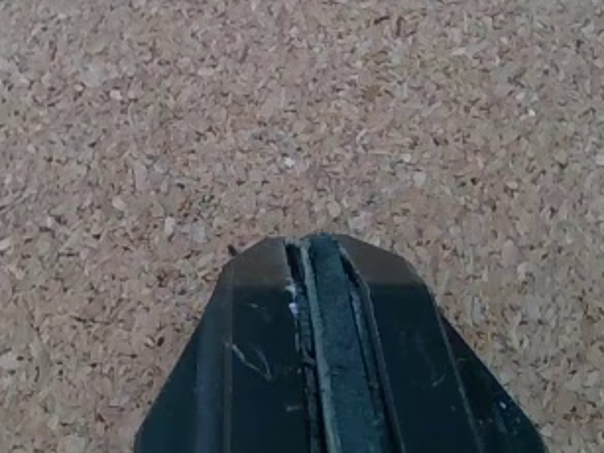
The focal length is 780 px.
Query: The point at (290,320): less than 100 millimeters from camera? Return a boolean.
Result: True
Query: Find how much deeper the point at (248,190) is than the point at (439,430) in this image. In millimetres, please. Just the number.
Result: 49
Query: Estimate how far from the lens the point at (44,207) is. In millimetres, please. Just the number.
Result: 113
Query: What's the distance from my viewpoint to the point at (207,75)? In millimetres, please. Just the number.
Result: 123
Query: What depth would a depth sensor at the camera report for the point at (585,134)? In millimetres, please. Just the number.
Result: 118
